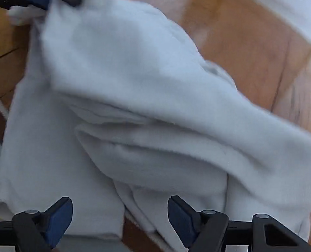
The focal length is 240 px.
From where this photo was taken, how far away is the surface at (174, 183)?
18.0cm

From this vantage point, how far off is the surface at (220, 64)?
41.0cm

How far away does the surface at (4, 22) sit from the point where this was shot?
33.4cm

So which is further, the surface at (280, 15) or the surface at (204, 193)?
the surface at (280, 15)

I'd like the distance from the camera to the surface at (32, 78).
24.6cm

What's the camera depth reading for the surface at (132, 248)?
18.5cm

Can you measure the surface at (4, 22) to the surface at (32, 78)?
19.3cm

